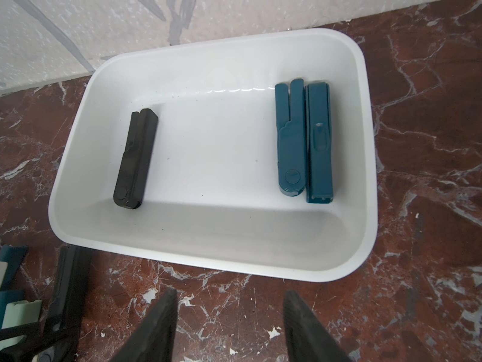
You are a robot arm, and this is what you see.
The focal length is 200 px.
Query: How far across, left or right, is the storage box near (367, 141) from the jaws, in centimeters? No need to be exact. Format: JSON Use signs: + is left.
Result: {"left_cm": -12}
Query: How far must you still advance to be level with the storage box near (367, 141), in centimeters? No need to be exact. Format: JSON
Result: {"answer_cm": 12}
